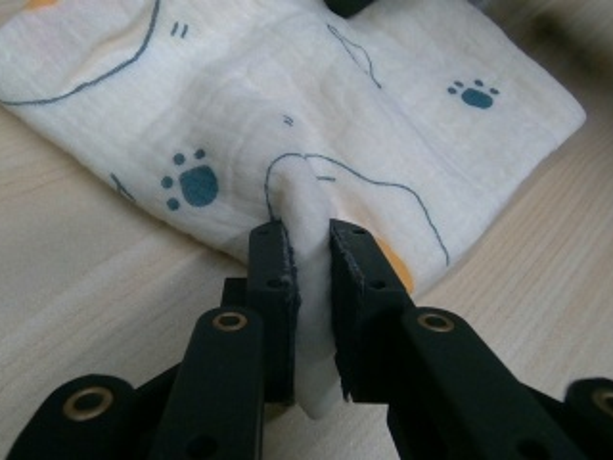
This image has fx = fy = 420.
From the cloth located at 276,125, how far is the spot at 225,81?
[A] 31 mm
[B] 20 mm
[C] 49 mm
[B] 20 mm
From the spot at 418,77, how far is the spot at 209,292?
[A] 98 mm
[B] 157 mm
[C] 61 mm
[A] 98 mm
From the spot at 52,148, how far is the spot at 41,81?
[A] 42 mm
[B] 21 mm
[B] 21 mm
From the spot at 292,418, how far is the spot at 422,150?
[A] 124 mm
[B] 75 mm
[B] 75 mm
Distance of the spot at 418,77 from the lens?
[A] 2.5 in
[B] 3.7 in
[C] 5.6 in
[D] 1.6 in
[C] 5.6 in
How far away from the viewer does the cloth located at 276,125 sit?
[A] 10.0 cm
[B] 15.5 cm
[A] 10.0 cm
